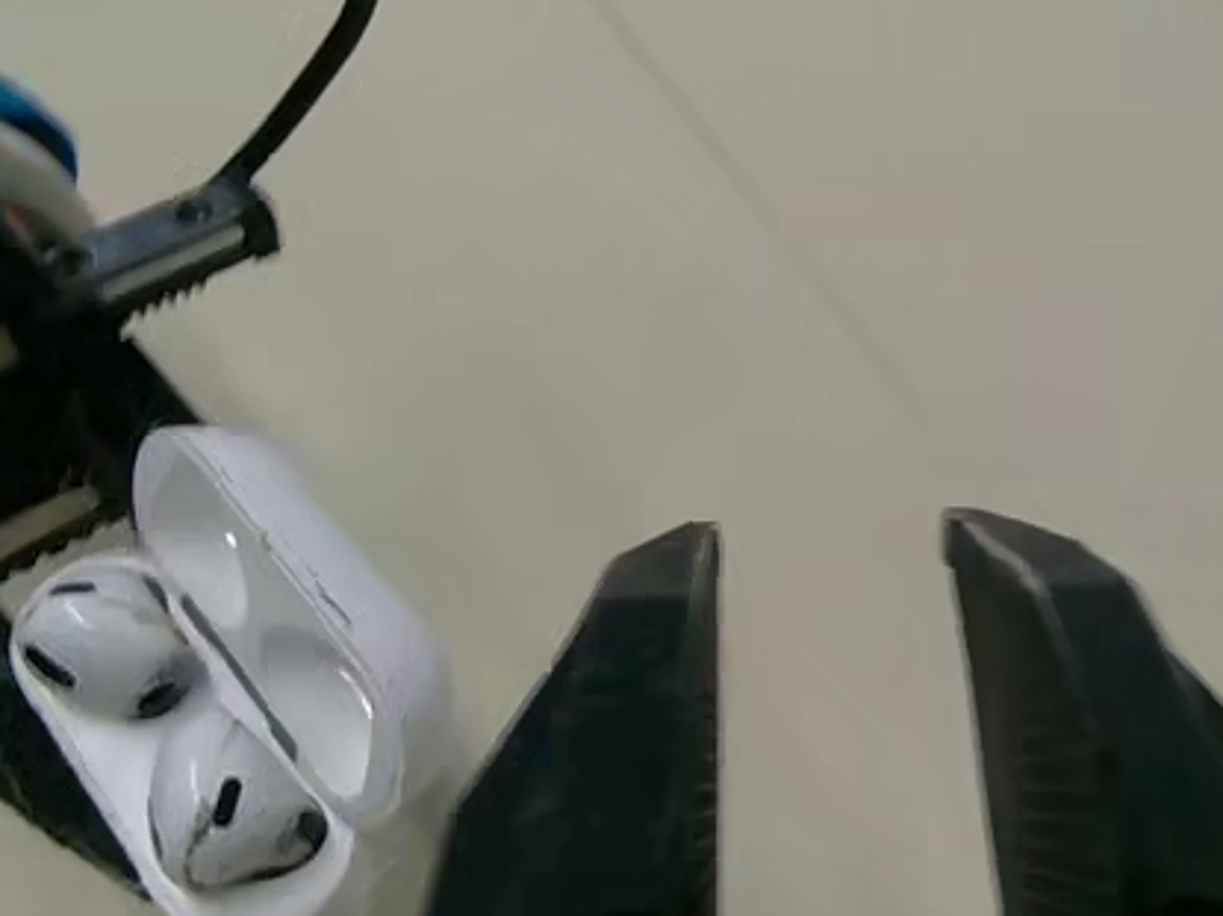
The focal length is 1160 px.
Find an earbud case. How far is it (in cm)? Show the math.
Location: (316, 655)
Opposite edges: (103, 812), (381, 579)
Size in pixels = √((381 − 103)² + (812 − 579)²) = 363 px
True size ≈ 4.0 cm
Depth = focal length × true size / size in pixels = 1160 × 4.0 / 363 = 12.8 cm
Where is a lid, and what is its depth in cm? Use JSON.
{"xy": [225, 516], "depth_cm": 12.9}
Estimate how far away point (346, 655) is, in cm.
11.4
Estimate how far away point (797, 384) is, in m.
0.35
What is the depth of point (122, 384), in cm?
17.3
